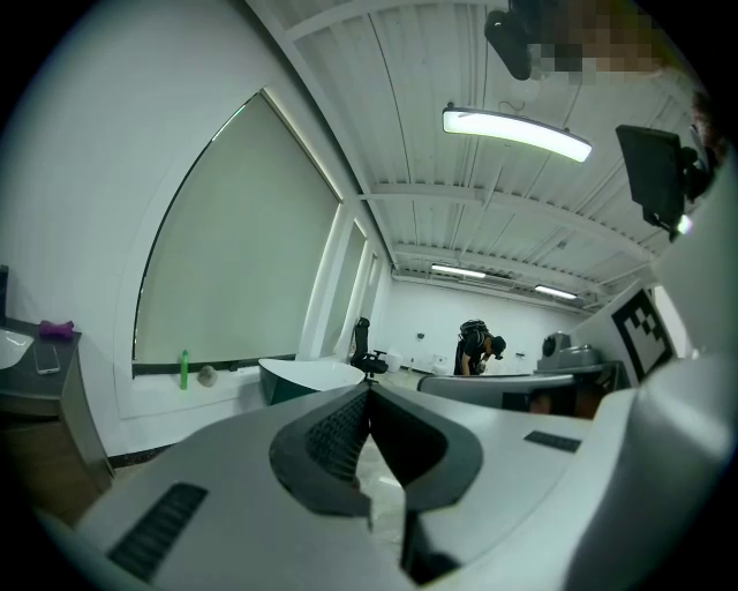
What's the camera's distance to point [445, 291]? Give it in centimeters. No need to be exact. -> 461 cm
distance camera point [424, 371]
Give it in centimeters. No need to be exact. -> 442 cm
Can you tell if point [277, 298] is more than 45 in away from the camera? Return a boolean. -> true
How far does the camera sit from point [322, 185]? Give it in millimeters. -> 1776 mm
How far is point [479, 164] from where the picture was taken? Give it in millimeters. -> 1406 mm
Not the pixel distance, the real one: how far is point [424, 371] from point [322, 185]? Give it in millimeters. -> 4701 mm
